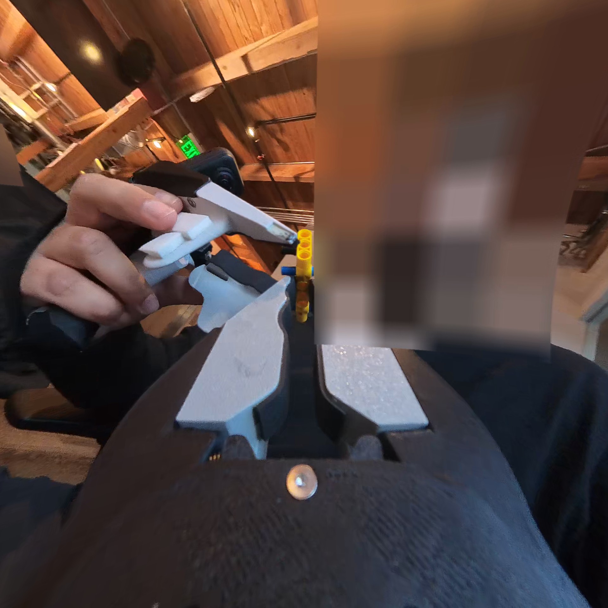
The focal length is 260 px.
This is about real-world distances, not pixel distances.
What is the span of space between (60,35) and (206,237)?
14.356 feet

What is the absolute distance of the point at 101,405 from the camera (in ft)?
1.004

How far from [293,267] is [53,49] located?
14.211 ft

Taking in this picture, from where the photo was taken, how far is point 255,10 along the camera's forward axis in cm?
233.6

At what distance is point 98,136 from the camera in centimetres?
296.5

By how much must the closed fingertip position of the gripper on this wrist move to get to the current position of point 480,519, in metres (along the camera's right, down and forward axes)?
(0.032, 0.053, -0.107)

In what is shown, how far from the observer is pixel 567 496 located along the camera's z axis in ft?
0.588

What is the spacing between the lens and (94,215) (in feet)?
0.485

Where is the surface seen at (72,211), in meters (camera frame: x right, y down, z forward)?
(-0.136, -0.054, 0.149)

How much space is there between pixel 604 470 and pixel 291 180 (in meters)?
3.918

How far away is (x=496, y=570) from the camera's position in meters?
0.040

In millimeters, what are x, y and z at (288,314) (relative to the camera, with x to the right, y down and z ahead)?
(-7, 5, 115)

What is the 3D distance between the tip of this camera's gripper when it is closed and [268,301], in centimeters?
4.7

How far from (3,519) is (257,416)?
306 millimetres

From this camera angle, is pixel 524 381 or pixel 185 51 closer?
pixel 524 381

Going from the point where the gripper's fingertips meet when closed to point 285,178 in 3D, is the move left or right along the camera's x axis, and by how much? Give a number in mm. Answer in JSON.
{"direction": "left", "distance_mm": 268}

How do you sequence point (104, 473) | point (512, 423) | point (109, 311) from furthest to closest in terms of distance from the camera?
point (512, 423) > point (109, 311) > point (104, 473)

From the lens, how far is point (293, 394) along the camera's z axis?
27.0 centimetres

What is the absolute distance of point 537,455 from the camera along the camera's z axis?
0.650 ft

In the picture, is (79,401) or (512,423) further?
(79,401)

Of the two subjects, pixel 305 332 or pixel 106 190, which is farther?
pixel 305 332

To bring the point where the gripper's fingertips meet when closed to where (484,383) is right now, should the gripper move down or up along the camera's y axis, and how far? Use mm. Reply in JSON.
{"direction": "down", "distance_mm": 92}

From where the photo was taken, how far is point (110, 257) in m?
0.147

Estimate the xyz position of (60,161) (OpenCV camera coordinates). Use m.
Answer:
(-2.678, -1.568, 2.803)

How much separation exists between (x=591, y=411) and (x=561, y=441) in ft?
0.127

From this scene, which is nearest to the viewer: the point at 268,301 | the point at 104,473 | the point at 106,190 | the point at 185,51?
the point at 104,473
